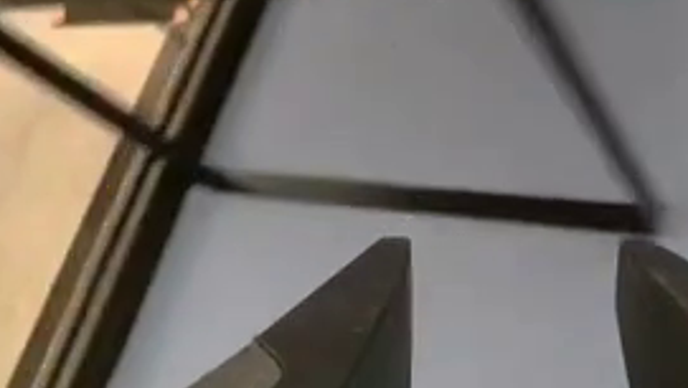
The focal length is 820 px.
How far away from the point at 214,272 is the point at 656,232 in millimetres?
184

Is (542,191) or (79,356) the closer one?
(542,191)

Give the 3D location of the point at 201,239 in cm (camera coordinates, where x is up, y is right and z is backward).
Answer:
(-1.9, -6.1, -37.1)

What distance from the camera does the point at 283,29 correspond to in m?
0.403

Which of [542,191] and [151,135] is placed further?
[151,135]

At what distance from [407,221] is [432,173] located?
0.070ft

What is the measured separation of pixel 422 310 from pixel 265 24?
0.183 m

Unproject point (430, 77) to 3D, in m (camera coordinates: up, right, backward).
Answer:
(0.049, 0.037, -0.343)

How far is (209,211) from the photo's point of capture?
37.5 cm

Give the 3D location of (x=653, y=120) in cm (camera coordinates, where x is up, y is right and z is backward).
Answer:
(2.6, 11.0, -28.1)

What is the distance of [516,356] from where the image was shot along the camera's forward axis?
27.3 centimetres

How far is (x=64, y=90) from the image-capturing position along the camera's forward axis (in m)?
0.316

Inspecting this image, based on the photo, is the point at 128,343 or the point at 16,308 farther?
the point at 16,308

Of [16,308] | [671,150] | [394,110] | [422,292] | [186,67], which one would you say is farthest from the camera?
[16,308]

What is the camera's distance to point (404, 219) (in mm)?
320

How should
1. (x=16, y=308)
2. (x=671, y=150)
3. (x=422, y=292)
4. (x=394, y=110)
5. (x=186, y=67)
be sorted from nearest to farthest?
1. (x=671, y=150)
2. (x=422, y=292)
3. (x=394, y=110)
4. (x=186, y=67)
5. (x=16, y=308)

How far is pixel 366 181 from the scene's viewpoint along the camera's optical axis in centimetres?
33.7

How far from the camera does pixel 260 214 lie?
0.359 m

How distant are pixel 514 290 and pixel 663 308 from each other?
0.661 feet

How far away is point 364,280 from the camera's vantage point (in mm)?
94

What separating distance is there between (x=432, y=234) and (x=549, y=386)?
0.074 meters

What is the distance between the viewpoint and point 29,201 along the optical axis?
77.20 inches

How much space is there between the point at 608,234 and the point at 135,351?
0.670 feet
